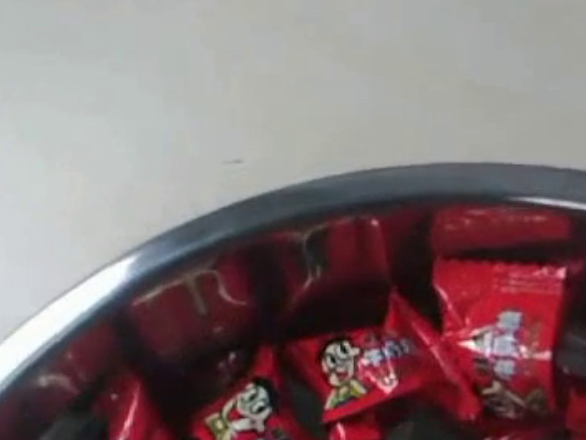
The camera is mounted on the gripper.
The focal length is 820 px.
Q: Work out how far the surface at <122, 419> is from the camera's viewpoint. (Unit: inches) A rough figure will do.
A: about 6 in
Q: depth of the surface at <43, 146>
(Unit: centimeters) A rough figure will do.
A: about 21 cm
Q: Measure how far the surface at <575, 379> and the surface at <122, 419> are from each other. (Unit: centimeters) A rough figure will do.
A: about 9 cm
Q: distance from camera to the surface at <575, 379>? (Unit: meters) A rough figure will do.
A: about 0.16 m
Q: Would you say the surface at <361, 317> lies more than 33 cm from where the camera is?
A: no
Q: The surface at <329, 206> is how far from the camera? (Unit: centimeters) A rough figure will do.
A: about 15 cm
